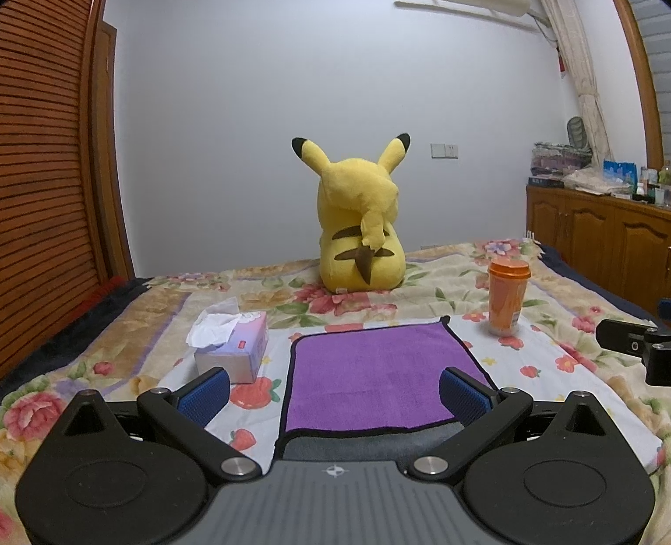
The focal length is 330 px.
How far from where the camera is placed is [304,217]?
1834 millimetres

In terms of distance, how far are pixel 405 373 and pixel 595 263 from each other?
1.47 m

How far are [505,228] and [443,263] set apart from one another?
1.18 meters

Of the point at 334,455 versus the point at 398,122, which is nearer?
the point at 334,455

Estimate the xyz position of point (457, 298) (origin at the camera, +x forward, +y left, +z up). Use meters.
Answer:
(0.773, -0.303, -0.063)

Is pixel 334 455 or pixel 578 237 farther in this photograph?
pixel 578 237

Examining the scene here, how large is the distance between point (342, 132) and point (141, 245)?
4.601 ft

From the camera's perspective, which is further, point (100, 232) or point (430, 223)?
point (430, 223)

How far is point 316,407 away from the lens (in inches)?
15.66

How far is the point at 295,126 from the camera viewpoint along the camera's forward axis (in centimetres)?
168.8

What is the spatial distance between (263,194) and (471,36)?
1.69 m

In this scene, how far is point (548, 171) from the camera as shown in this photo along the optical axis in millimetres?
1609

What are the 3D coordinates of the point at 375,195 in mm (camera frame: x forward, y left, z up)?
(783, -97, 191)

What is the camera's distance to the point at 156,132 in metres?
1.62

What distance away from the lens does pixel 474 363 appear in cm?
46.7

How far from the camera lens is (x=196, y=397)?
0.349 feet

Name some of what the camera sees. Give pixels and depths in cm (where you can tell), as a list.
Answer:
- wooden cabinet (605, 241): 116.9 cm
- yellow plush toy (360, 237): 83.1 cm
- slatted wooden wall (40, 188)
- purple towel (369, 377): 45.8 cm
- orange cup (507, 298): 51.9 cm
- tissue box (233, 346): 46.1 cm

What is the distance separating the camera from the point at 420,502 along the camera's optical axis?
4.6 centimetres
